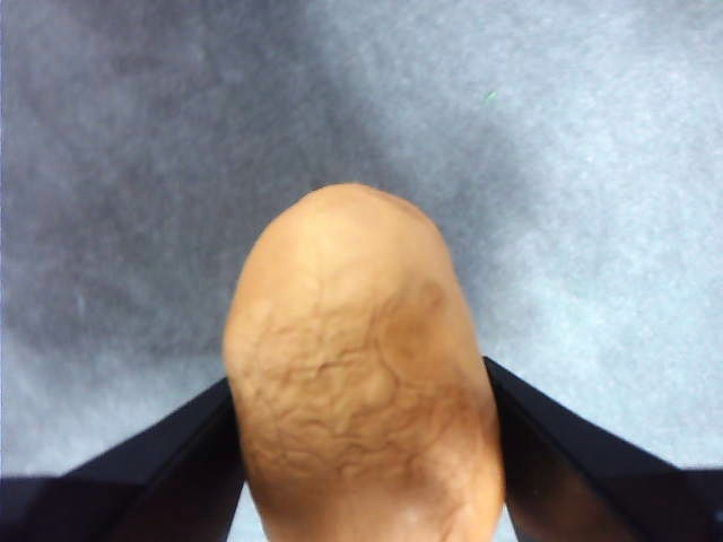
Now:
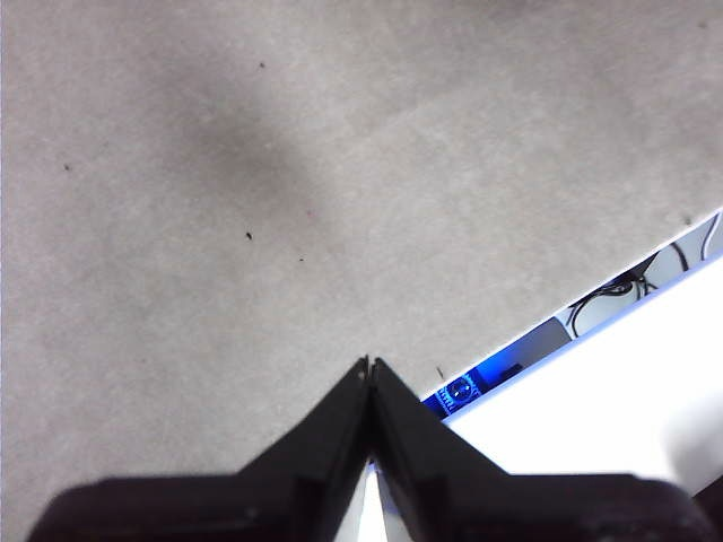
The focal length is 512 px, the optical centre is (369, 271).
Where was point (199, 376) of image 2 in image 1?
out of view
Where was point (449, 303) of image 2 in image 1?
out of view
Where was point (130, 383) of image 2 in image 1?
out of view
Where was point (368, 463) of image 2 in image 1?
on the gripper
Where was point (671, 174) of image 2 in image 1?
out of view
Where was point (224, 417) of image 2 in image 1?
out of view
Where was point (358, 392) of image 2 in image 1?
on the gripper
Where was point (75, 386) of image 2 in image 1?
out of view
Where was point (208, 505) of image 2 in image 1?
on the gripper
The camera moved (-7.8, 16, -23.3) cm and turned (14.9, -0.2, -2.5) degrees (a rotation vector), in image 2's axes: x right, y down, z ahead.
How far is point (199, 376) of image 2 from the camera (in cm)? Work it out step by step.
Same point in image 1: out of view, so can't triangulate
Depth ~ 32.1 cm
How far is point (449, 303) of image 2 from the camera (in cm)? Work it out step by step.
Same point in image 1: out of view, so can't triangulate
Depth ~ 34.7 cm
